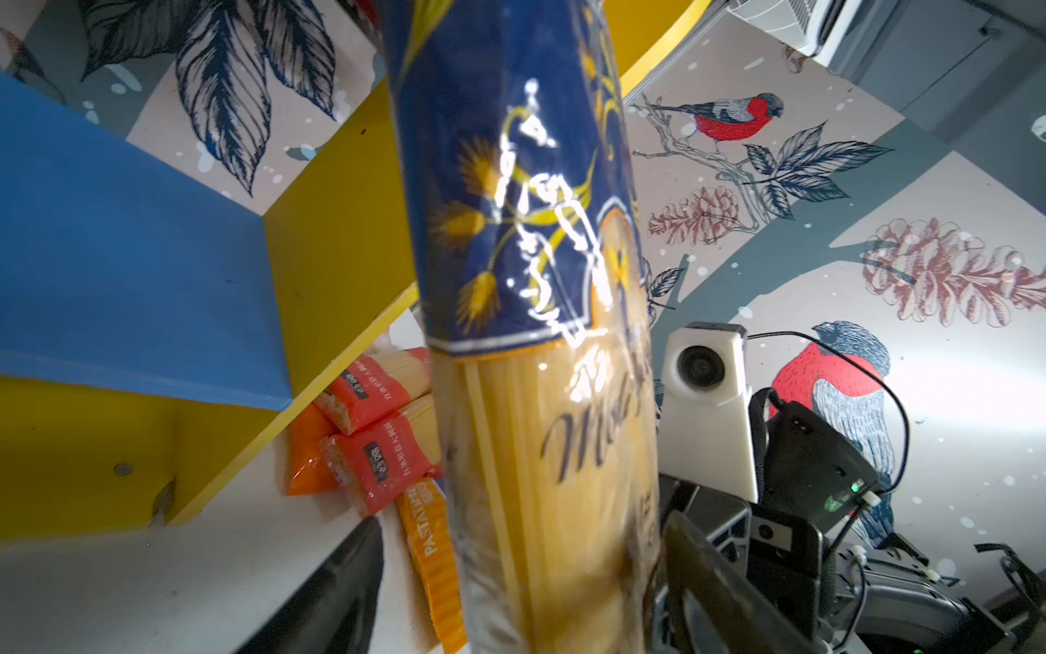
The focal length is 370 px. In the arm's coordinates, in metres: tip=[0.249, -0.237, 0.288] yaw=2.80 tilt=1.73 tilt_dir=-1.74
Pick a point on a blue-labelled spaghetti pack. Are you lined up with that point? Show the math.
Blue-labelled spaghetti pack: at (503, 76)
Going straight down, the gripper lands: below the image
Error right in the image ≈ -0.072 m
Error up in the image ≈ -0.010 m (as if seen from straight overhead; perspective puts the point's pixel above the landing spot)
Image right, in the arm's axes = (cos(yaw), sin(yaw)) = (cos(2.80), sin(2.80)) = (-0.942, 0.335)
Image up, in the arm's axes = (-sin(yaw), cos(yaw)) = (-0.335, -0.942)
Move = error right × image right + error up × image up = -0.072 × (-0.942, 0.335) + (-0.010) × (-0.335, -0.942) = (0.071, -0.015) m
Target = tip + move = (0.249, -0.237) + (0.071, -0.015) = (0.320, -0.252) m
Distance to move = √(0.071² + (-0.015)²) = 0.073 m
Lined up (within 0.02 m)? 0.073 ≥ 0.02, so no
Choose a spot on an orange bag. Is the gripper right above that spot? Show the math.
Orange bag: at (423, 502)
Going straight down, the gripper lands: below the image
Error right in the image ≈ 0.094 m
Error up in the image ≈ 0.305 m
Image right, in the arm's axes = (cos(yaw), sin(yaw)) = (cos(2.80), sin(2.80)) = (-0.942, 0.335)
Image up, in the arm's axes = (-sin(yaw), cos(yaw)) = (-0.335, -0.942)
Move = error right × image right + error up × image up = 0.094 × (-0.942, 0.335) + 0.305 × (-0.335, -0.942) = (-0.191, -0.256) m
Target = tip + move = (0.249, -0.237) + (-0.191, -0.256) = (0.058, -0.493) m
Distance to move = √((-0.191)² + (-0.256)²) = 0.319 m
Lined up (within 0.02 m)? 0.319 ≥ 0.02, so no
